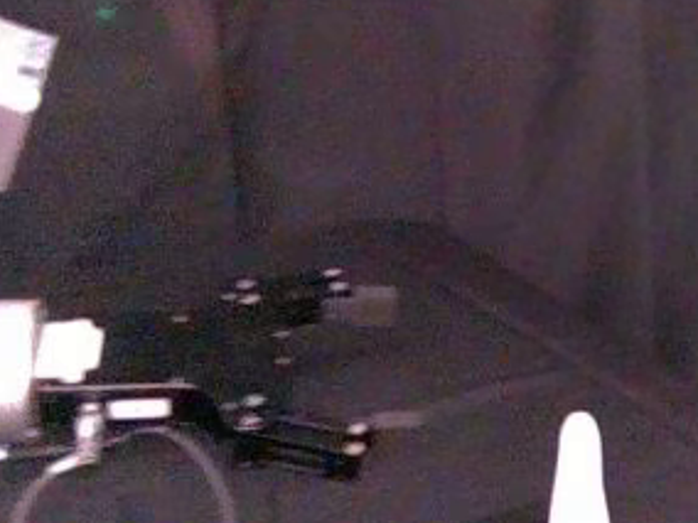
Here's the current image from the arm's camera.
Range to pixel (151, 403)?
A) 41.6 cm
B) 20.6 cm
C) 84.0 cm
A
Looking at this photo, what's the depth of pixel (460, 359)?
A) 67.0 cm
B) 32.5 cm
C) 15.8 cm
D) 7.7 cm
A
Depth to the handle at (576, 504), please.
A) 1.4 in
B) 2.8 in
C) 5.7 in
C
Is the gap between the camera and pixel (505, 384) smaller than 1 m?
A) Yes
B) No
A
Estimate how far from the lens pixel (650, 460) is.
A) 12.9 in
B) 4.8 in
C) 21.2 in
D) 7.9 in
C
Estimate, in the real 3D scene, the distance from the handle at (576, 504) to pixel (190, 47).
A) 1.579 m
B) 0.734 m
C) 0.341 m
B
